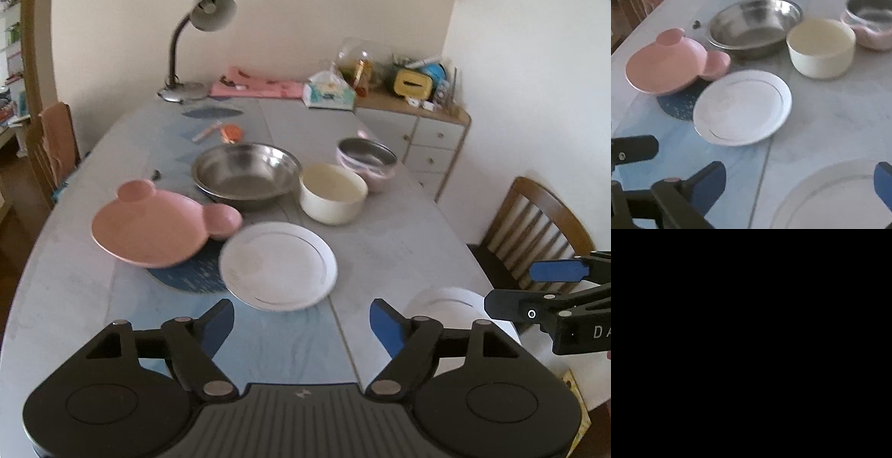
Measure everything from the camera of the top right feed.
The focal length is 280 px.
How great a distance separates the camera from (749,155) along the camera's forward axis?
0.385 meters

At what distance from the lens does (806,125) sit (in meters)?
0.396

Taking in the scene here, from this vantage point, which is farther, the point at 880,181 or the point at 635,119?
the point at 635,119

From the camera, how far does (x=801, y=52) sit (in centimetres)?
46.0

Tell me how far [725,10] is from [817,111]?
0.309 metres

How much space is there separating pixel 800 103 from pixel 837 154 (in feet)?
0.354

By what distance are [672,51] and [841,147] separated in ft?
1.321

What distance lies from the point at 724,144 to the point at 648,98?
0.212 m

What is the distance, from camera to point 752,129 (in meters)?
0.413

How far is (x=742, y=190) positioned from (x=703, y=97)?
0.177 meters

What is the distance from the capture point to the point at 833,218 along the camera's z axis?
11.09 inches

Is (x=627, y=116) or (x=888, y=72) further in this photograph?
(x=627, y=116)

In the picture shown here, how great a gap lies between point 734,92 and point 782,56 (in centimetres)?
11.8

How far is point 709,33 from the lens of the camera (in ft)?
1.699

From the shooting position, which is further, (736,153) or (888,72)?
(888,72)

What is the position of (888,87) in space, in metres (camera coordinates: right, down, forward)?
(0.214, -0.042, 0.406)

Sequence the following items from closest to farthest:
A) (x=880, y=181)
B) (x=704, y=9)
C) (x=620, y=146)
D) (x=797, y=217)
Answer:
(x=880, y=181), (x=620, y=146), (x=797, y=217), (x=704, y=9)

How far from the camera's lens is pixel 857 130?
14.57 inches

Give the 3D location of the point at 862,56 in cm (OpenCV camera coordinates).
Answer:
(19.6, -10.4, 46.8)

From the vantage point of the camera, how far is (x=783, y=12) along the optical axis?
54.9 centimetres

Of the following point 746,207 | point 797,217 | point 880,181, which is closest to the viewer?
point 880,181

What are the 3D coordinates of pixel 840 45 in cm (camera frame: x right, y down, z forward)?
(15.0, -11.8, 45.6)

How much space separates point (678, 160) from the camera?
40.5 centimetres
